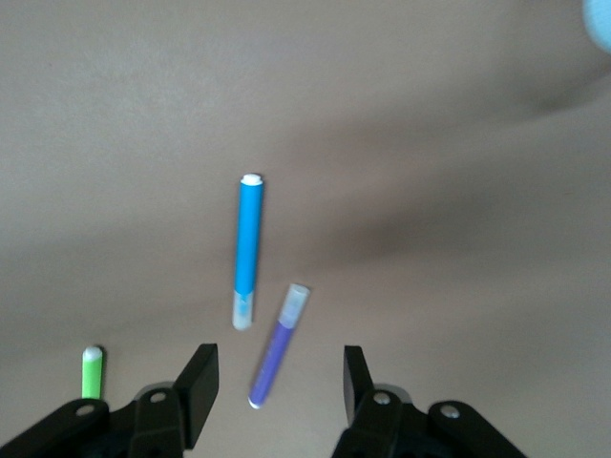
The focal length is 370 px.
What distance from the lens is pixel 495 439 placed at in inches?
3.76

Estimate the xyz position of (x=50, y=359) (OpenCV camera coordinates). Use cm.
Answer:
(-24.3, 12.1, 34.5)

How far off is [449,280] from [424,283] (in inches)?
0.83

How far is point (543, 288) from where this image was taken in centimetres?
31.4

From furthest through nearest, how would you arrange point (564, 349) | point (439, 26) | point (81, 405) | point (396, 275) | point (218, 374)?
1. point (564, 349)
2. point (396, 275)
3. point (439, 26)
4. point (218, 374)
5. point (81, 405)

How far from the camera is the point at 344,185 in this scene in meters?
0.286

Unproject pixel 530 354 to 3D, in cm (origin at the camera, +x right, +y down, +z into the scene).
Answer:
(20.5, 11.4, 33.7)

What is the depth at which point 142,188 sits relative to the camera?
0.288 metres

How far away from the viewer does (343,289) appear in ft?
1.036

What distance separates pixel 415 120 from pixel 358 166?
5.3cm

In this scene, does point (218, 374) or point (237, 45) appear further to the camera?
point (237, 45)

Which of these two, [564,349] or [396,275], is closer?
[396,275]

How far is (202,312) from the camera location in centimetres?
32.5

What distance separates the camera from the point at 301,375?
0.348m

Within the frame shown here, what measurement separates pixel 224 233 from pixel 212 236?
0.035 feet

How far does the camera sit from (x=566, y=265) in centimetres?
30.7

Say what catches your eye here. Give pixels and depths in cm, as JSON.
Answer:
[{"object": "purple pen", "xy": [276, 348], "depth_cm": 32.6}, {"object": "blue marker", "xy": [247, 249], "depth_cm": 29.4}]

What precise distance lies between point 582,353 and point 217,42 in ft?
1.332
